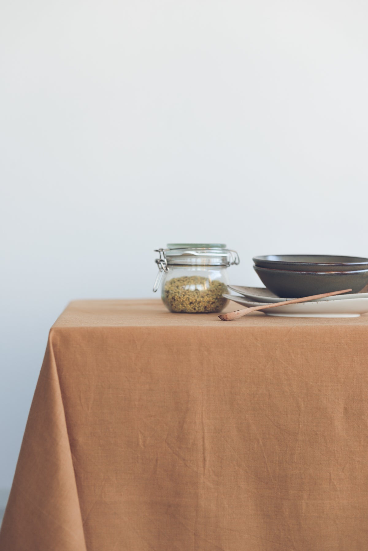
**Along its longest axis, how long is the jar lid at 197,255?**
12.2 cm

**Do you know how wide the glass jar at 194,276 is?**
11.1 cm

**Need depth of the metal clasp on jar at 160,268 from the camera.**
108.7 cm

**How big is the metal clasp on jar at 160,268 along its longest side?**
6.9 cm

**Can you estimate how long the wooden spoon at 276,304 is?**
18.1 cm

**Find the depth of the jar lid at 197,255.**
103.6 cm

